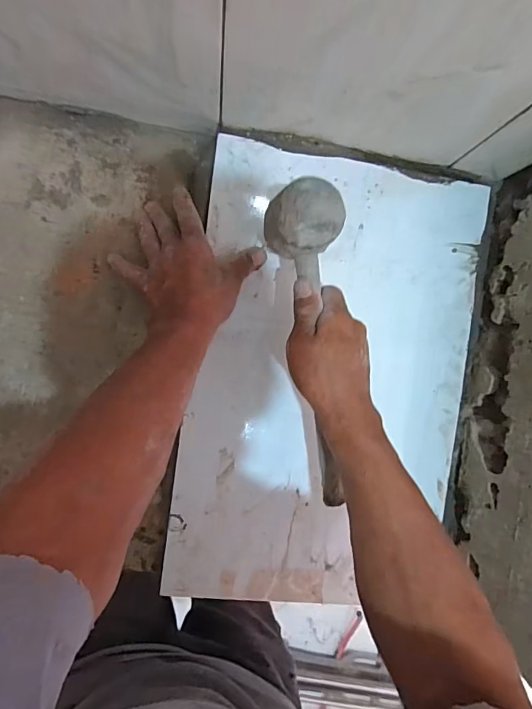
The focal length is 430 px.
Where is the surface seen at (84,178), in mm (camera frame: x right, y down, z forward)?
(-193, -187, 462)

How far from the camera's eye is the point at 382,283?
47.9 centimetres

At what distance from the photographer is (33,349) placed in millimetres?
459

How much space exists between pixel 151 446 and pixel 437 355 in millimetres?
343

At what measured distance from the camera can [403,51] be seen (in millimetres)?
309

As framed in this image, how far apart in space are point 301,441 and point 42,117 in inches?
17.26

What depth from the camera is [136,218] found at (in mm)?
458

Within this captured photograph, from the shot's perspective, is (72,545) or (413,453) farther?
(413,453)

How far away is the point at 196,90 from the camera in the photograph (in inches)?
15.49

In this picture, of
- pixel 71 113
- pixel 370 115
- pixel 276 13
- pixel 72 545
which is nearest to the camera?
pixel 72 545

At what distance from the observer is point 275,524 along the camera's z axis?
46.9cm

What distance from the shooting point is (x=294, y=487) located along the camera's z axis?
0.471 m

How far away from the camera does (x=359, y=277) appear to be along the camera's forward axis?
47.5 cm

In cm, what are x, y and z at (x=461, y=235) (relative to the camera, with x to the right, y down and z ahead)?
(22.3, -13.5, 49.2)

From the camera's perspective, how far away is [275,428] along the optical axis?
46.8cm

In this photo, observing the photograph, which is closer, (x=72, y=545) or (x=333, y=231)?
(x=72, y=545)

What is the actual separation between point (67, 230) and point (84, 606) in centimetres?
37.3

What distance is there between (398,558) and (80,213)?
44.3 centimetres

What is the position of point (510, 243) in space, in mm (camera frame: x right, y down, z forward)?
(262, -119, 464)

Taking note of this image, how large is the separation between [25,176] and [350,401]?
0.404 meters

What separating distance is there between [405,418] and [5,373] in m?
0.440

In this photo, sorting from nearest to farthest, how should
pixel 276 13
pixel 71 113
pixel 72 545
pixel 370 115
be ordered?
pixel 72 545 → pixel 276 13 → pixel 370 115 → pixel 71 113

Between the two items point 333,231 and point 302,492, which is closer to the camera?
point 333,231
